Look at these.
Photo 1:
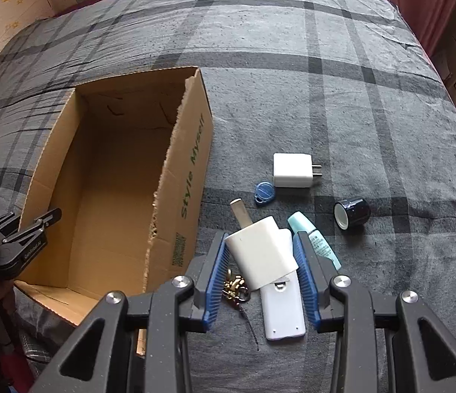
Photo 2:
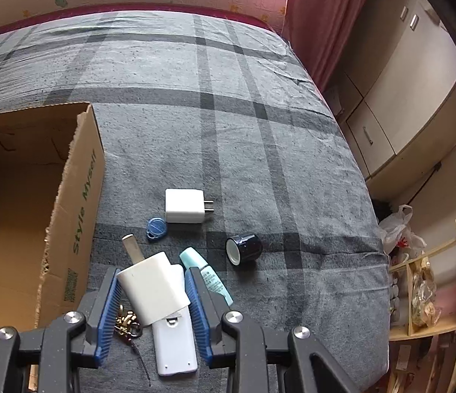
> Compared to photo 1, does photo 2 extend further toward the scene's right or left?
right
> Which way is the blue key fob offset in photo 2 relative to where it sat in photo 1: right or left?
left
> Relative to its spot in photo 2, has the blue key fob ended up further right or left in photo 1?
right
